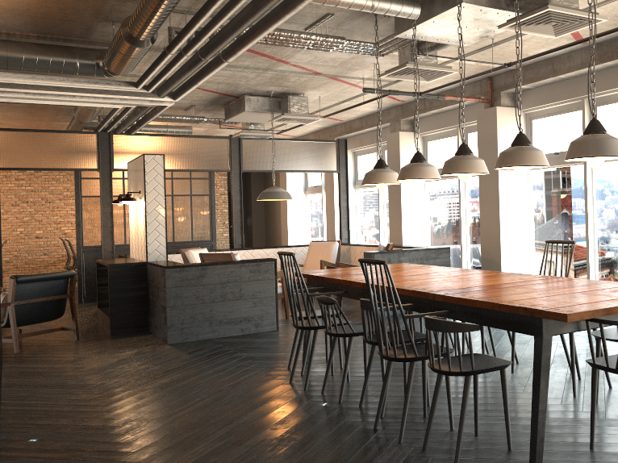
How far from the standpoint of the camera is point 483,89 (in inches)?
350

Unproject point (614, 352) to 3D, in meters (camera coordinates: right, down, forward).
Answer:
(2.63, 1.08, 5.46)

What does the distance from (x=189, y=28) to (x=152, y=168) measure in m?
3.62

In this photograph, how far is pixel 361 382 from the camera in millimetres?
5267

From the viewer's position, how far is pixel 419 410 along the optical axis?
14.4 feet

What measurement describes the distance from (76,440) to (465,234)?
687cm

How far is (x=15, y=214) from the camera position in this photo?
15.7 metres

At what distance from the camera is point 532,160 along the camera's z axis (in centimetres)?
395

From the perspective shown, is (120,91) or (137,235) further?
(137,235)

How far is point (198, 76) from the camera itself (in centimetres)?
716

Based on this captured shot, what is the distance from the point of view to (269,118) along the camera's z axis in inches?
429

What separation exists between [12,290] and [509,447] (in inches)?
235

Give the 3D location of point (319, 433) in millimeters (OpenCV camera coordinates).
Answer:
(79, 1198, 4134)

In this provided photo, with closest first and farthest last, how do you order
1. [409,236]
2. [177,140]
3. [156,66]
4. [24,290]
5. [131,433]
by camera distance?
[131,433] → [156,66] → [24,290] → [409,236] → [177,140]

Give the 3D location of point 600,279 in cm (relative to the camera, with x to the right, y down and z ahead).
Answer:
(344, 59, 751)

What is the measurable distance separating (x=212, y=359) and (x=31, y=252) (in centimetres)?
1021

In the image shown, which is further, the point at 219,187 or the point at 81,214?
the point at 219,187

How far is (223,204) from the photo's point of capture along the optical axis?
1707 centimetres

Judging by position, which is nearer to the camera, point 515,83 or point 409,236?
point 515,83

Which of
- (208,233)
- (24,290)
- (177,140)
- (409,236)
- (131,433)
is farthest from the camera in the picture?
(208,233)

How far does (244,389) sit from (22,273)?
11.5 metres

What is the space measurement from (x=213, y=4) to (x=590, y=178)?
16.1ft

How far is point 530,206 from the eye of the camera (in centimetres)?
869
